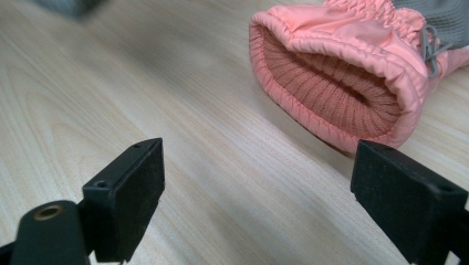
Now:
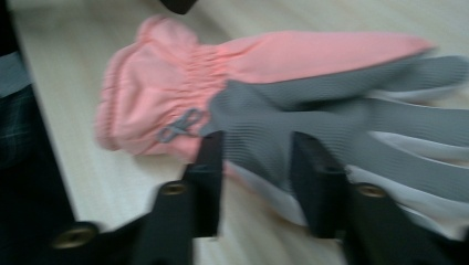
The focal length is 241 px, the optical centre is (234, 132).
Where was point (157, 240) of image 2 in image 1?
on the gripper
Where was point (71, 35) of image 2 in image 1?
out of view
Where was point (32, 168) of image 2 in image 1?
out of view
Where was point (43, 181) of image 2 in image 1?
out of view
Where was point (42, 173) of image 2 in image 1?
out of view
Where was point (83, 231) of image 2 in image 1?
on the gripper
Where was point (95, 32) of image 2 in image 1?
out of view
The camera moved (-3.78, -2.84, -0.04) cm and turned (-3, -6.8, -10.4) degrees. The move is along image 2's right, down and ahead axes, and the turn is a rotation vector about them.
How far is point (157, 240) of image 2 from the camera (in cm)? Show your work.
In image 1: it moves with the camera, so can't triangulate
Depth ≈ 5.1 cm
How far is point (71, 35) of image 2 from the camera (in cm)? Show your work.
In image 1: out of view, so can't triangulate
Depth ≈ 23.2 cm
